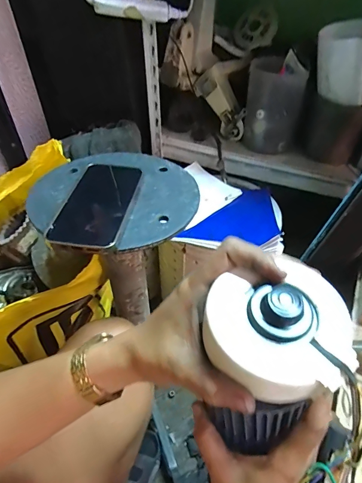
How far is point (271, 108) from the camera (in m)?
0.780
